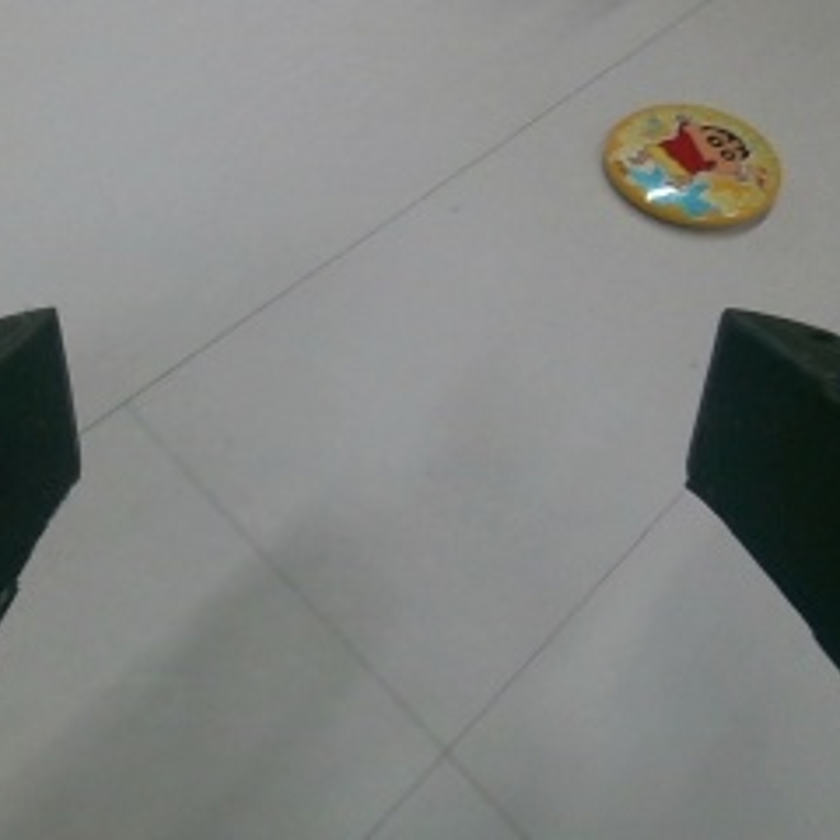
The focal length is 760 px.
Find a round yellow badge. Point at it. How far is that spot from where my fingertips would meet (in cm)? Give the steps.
Where the fingertips would meet: pixel (366, 387), depth: about 10.8 cm
Round yellow badge: pixel (691, 159), depth: about 19.3 cm
Ahead = object depth - fingertip depth = 19.3 - 10.8 = 8.5 cm
Right of the fingertips: about 8.7 cm
Down from the fingertips: about -6.2 cm
Straight-line distance = sqrt(ahead^2 + right^2 + down^2) = sqrt(8.5^2 + 8.7^2 + (-6.2)^2) = 13.7 cm
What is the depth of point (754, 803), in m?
0.12
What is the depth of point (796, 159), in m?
0.20
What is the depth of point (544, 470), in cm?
15.6
